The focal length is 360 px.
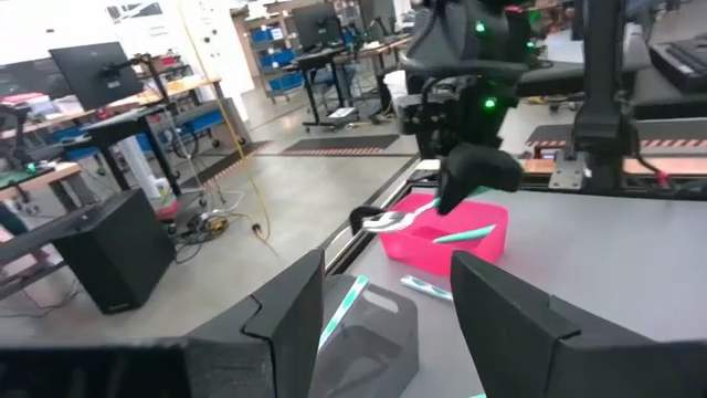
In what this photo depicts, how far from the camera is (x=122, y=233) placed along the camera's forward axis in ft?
7.31

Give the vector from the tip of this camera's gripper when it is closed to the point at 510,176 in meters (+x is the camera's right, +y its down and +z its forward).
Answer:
(0.122, -0.041, 0.196)

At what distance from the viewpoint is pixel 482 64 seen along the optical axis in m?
0.29

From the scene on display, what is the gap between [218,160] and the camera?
466.3cm

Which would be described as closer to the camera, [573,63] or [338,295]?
[338,295]

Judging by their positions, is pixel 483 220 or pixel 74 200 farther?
pixel 74 200

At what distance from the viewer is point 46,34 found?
13.975ft

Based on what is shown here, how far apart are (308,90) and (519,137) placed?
290.8 cm

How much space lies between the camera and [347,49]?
4.59m

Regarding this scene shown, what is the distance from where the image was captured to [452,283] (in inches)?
4.12

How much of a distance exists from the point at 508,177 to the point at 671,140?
823 mm

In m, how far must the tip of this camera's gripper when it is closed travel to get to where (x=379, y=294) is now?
0.34

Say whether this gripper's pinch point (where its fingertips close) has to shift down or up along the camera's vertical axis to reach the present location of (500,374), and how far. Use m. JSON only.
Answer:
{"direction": "down", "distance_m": 0.018}

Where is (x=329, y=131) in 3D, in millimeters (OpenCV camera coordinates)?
(-372, -983, 4938)

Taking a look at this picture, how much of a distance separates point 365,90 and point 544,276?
17.125 feet

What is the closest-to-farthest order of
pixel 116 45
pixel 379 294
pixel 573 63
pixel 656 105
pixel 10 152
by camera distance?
pixel 379 294
pixel 656 105
pixel 573 63
pixel 10 152
pixel 116 45

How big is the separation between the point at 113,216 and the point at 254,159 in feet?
8.23

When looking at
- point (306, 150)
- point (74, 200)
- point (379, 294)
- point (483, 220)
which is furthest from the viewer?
point (306, 150)

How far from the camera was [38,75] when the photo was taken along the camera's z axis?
13.996 feet

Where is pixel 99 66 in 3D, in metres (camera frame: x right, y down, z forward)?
(-2.006, -1.058, 2.763)

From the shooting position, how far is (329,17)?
4.40m

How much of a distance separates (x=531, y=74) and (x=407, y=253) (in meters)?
0.69

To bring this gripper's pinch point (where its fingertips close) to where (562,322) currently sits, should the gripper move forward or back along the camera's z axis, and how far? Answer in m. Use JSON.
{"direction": "back", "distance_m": 0.046}

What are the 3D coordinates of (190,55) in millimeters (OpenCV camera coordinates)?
(-2389, -2105, 5103)

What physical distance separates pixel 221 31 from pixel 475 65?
19.594 feet

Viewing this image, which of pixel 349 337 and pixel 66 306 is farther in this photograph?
pixel 66 306

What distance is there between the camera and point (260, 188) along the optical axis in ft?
12.02
